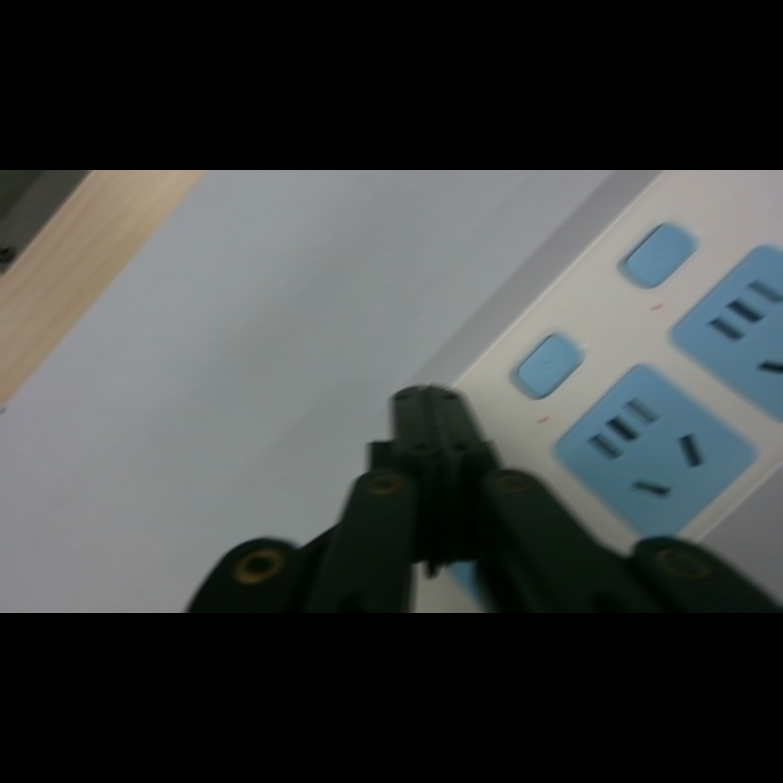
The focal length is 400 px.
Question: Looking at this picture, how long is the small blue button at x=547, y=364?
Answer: 0.7 inches

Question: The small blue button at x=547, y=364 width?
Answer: 0.4 inches

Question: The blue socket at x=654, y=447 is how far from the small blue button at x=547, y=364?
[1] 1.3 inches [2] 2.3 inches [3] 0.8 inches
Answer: 1

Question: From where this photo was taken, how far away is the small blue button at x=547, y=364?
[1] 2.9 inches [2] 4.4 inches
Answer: 2

